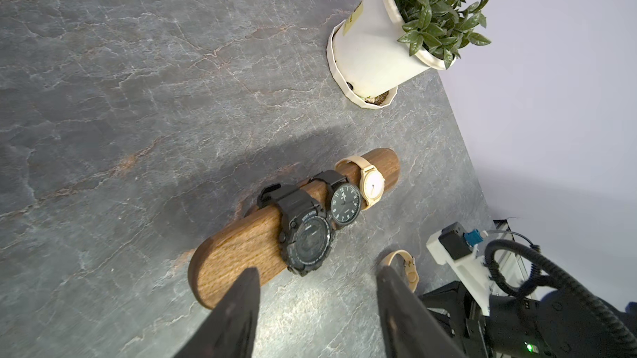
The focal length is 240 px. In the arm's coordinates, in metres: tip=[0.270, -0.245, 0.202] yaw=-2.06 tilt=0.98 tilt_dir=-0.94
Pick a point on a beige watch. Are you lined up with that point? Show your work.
Beige watch: pixel (372, 182)
Where the gripper would land if lowered vertically: (238, 266)
Gap right in the picture ≈ 0.134 m
Gap up in the picture ≈ 0.074 m
Picture right, in the arm's axes = (cos(yaw), sin(yaw)) = (cos(-2.06), sin(-2.06)) = (-0.470, -0.883)
Picture up, in the arm's axes = (-sin(yaw), cos(yaw)) = (0.883, -0.470)
Move = gap right × picture right + gap up × picture up = 0.134 × (-0.470, -0.883) + 0.074 × (0.883, -0.470) = (0.002, -0.153) m
Goal = tip + move = (0.270, -0.245) + (0.002, -0.153) = (0.272, -0.398) m
Length of the move = √(0.002² + (-0.153)²) = 0.153 m
Lined up (within 0.02 m)? 0.153 ≥ 0.02, so no
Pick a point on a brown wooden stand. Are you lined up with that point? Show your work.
Brown wooden stand: pixel (244, 246)
Where the gripper would land if lowered vertically: (238, 266)
Gap right in the picture ≈ 0.003 m
Gap up in the picture ≈ 0.013 m
Picture right, in the arm's axes = (cos(yaw), sin(yaw)) = (cos(-2.06), sin(-2.06)) = (-0.470, -0.883)
Picture up, in the arm's axes = (-sin(yaw), cos(yaw)) = (0.883, -0.470)
Move = gap right × picture right + gap up × picture up = 0.003 × (-0.470, -0.883) + 0.013 × (0.883, -0.470) = (0.010, -0.009) m
Goal = tip + move = (0.270, -0.245) + (0.010, -0.009) = (0.280, -0.254) m
Length of the move = √(0.010² + (-0.009)²) = 0.013 m
Lined up (within 0.02 m)? 0.013 < 0.02, so yes
